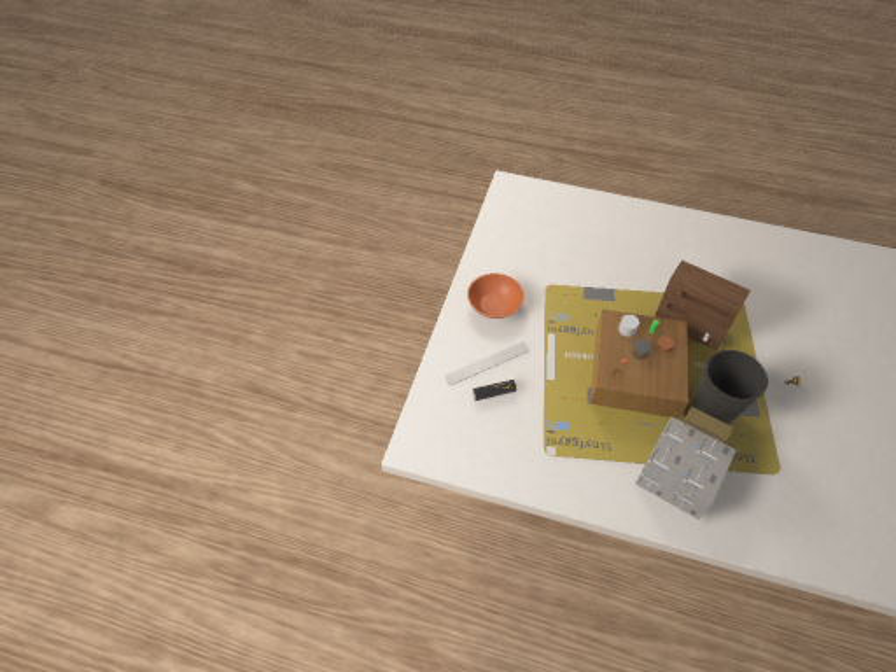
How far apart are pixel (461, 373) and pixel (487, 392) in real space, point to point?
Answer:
6.4 cm
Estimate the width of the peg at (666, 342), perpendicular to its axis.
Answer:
2.6 cm
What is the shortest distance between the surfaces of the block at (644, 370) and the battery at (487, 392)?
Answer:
12.0 cm
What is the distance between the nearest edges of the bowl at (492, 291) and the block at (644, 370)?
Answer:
13.4 cm
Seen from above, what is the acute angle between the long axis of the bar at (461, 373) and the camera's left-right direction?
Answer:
27°
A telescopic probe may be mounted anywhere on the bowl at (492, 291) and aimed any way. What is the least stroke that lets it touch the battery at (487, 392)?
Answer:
11.8 cm
